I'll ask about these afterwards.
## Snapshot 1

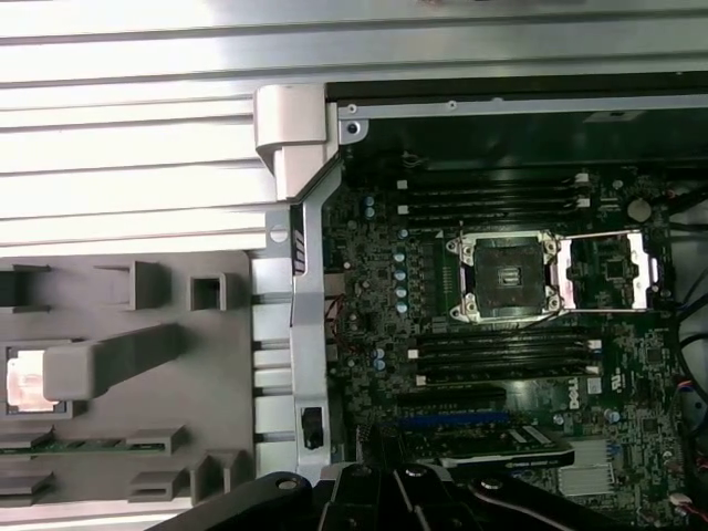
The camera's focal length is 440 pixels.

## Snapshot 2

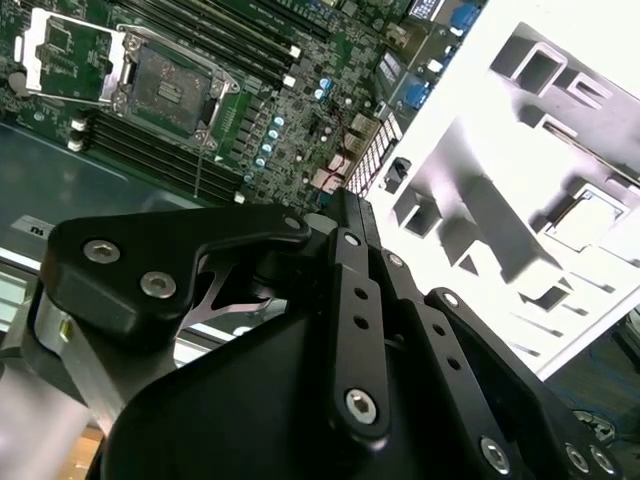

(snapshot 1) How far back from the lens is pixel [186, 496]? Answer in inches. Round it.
15
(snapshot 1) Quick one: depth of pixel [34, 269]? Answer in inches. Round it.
14
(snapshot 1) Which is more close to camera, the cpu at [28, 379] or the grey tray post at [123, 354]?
grey tray post
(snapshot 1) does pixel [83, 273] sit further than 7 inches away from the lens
yep
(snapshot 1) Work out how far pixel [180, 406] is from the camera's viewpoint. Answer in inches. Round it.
15
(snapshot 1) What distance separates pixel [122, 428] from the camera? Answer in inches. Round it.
15
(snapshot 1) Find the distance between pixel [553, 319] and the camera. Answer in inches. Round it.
15
